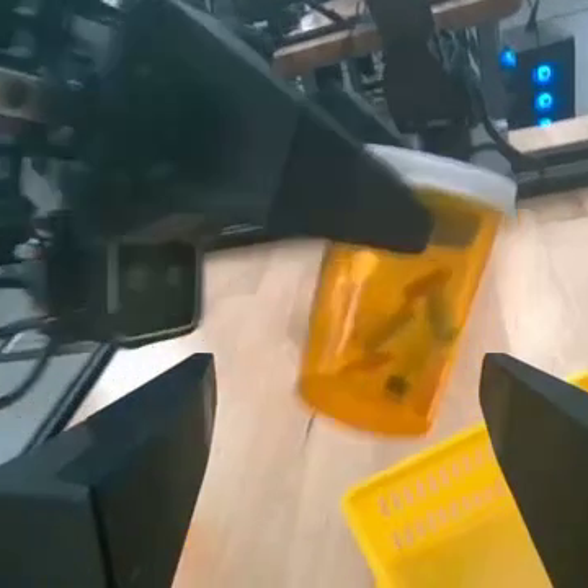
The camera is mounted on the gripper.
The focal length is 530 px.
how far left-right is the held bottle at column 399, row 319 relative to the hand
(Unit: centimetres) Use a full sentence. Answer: With respect to the gripper tips, the lateral displacement of the held bottle at column 399, row 319 is 1.2 cm right.
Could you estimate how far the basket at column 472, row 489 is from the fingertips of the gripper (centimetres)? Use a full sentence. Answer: From the end effector fingertips to the basket at column 472, row 489 it is 20.9 cm.
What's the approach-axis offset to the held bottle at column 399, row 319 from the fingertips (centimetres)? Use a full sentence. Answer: The along-axis distance from the fingertips to the held bottle at column 399, row 319 works out to 2.3 cm.
